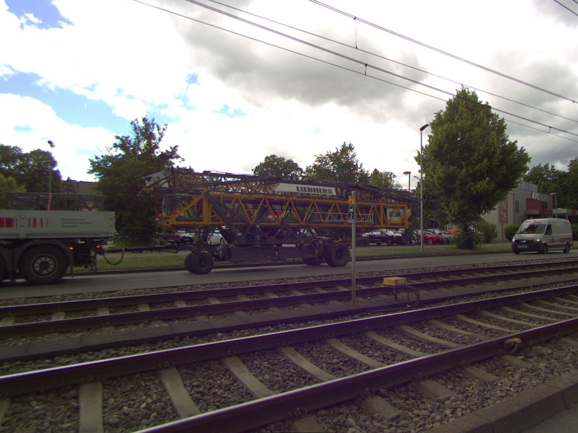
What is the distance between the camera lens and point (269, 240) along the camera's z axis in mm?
13792

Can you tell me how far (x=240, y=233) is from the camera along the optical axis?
1468 centimetres

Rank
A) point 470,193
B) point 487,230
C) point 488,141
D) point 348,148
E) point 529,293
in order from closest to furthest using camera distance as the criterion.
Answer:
point 529,293, point 488,141, point 470,193, point 348,148, point 487,230

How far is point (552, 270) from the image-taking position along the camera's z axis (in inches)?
457

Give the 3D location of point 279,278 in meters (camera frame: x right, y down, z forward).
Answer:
(-0.24, 1.53, 9.22)

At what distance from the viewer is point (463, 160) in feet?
81.8

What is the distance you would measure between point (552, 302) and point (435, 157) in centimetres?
2115

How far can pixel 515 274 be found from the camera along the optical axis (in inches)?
410

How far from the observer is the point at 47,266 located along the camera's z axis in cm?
1140

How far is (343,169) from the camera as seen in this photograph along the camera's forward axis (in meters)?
28.0

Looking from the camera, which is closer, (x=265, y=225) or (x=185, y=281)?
(x=185, y=281)

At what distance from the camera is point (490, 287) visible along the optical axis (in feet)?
25.7

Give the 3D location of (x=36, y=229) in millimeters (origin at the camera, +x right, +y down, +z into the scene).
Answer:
(-6761, 343, 9845)

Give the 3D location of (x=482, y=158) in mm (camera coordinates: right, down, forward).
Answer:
(13103, -3763, 23580)

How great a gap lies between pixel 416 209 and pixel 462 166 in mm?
8622

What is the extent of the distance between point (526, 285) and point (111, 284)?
35.2 feet

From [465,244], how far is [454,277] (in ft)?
66.1

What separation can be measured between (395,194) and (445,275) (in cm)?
807

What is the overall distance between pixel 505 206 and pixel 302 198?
45.1m

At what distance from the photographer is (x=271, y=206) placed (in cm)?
1435

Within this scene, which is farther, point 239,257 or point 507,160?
point 507,160

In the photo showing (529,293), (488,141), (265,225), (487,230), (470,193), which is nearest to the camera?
(529,293)

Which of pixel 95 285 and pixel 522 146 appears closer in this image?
pixel 95 285
